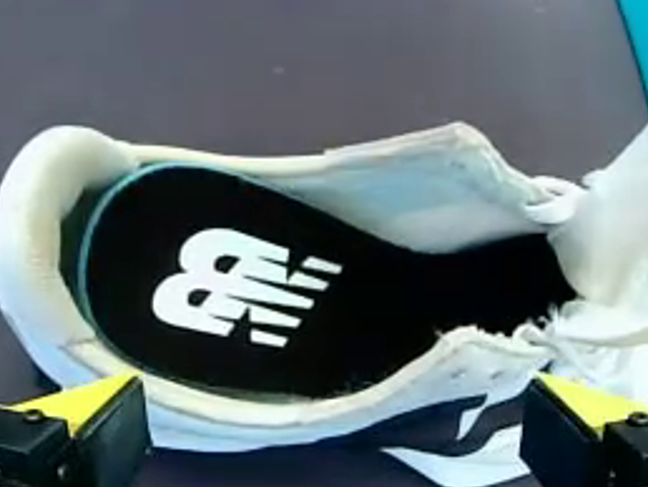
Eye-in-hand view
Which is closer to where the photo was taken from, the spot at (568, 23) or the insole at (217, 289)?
insole at (217, 289)

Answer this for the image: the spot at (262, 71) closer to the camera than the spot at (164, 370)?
Nope.

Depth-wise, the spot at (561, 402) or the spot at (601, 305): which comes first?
spot at (561, 402)

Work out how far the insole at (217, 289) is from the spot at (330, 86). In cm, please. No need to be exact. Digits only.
17

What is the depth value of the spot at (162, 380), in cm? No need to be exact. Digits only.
12

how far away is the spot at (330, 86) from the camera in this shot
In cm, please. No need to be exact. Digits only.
28

